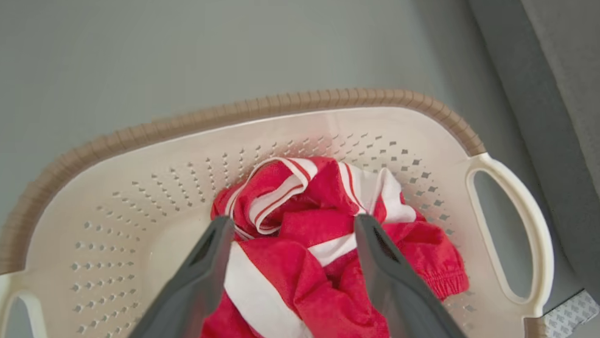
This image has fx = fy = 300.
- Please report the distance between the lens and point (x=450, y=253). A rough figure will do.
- 21 cm.
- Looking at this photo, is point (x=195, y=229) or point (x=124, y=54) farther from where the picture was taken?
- Point (x=124, y=54).
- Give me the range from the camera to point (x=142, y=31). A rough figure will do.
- 32 cm.
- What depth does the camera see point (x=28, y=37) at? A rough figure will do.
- 28 cm.
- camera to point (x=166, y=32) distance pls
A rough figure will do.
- 33 cm.
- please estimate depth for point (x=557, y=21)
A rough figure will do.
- 29 cm.
